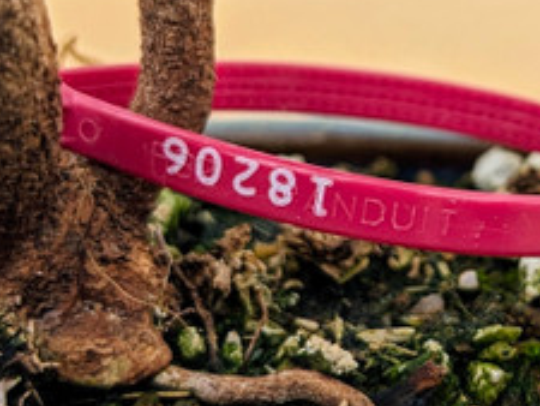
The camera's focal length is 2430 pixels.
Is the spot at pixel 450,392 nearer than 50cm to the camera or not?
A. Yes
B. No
A. Yes
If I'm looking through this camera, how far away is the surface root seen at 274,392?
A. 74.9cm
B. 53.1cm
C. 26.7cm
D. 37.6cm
C. 26.7cm
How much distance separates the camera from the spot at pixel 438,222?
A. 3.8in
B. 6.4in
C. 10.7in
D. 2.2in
C. 10.7in
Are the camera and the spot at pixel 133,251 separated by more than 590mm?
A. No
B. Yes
A. No
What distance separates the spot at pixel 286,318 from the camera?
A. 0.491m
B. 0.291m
B. 0.291m
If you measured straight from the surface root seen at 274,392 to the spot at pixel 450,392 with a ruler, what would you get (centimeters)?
2.0cm
